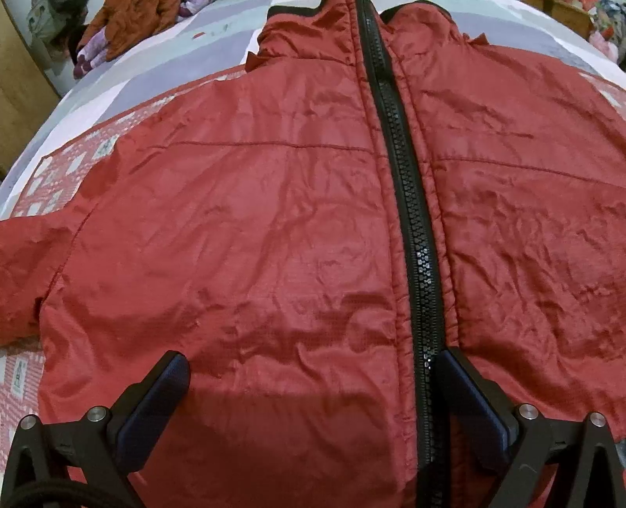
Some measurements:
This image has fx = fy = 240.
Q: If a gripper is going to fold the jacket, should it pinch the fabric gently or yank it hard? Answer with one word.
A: Gently
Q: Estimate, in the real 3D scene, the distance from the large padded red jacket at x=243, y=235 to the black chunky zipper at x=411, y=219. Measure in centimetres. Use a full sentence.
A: Between the large padded red jacket at x=243, y=235 and the black chunky zipper at x=411, y=219, the distance is 8.2 cm.
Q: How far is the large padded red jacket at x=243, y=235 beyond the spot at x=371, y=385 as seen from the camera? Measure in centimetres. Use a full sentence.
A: The large padded red jacket at x=243, y=235 is more remote from the camera than the spot at x=371, y=385 by 2.3 cm.
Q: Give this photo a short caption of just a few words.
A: Red jacket laid out flat
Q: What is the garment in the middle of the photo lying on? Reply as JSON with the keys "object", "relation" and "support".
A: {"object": "red jacket", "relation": "on", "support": "patterned cloth"}
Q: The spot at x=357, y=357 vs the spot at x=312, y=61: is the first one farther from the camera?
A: Nope.
